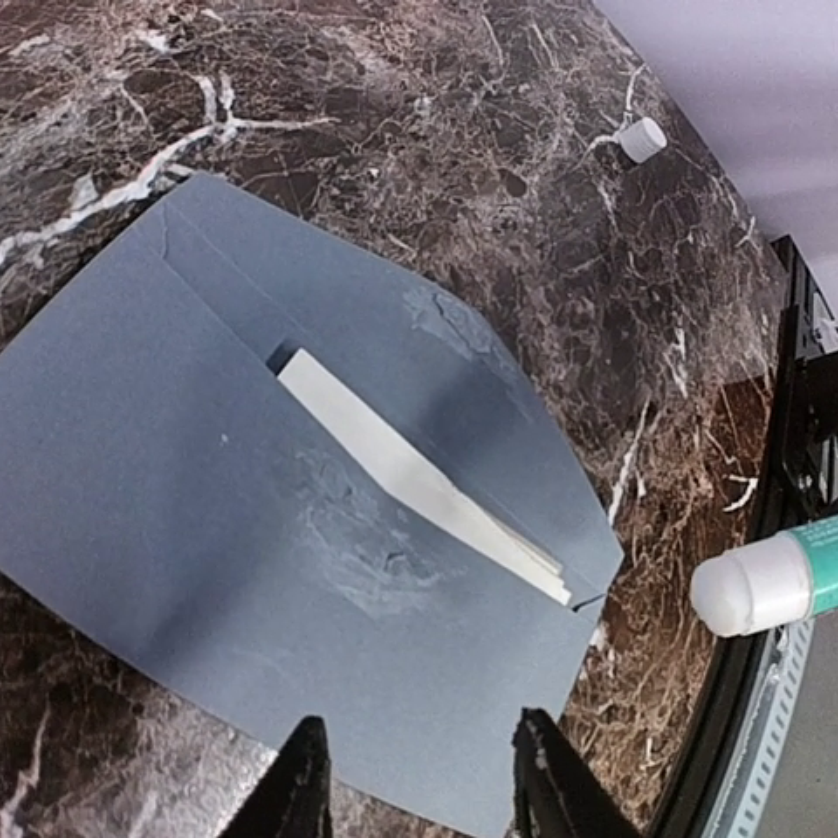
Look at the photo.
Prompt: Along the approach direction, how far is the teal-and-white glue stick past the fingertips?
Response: 27mm

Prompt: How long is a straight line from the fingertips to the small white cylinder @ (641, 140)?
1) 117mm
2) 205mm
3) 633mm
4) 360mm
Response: 4) 360mm

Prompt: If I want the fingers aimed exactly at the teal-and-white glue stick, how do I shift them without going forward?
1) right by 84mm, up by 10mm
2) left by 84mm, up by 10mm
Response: 1) right by 84mm, up by 10mm

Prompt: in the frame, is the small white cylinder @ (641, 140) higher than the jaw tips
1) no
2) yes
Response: 2) yes

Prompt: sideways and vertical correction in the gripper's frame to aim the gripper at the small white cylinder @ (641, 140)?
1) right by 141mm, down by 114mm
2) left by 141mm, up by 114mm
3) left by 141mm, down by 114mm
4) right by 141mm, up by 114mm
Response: 4) right by 141mm, up by 114mm

